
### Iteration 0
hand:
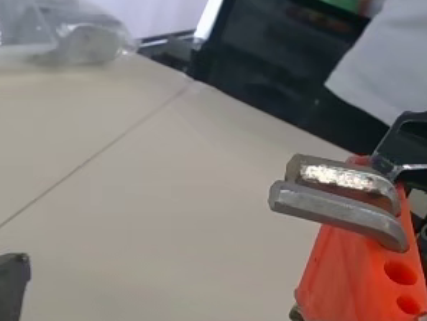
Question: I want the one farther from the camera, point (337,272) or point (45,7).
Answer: point (45,7)

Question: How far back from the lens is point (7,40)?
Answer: approx. 23 inches

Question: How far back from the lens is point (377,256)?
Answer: approx. 4 inches

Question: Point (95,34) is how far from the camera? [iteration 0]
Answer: approx. 27 inches


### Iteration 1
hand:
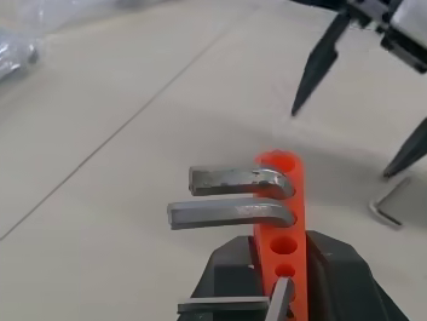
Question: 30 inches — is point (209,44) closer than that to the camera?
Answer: yes

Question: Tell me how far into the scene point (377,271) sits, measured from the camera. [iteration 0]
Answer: approx. 3 inches

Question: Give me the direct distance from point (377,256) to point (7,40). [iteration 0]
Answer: approx. 22 inches

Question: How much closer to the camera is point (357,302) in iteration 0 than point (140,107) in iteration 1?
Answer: 13 inches

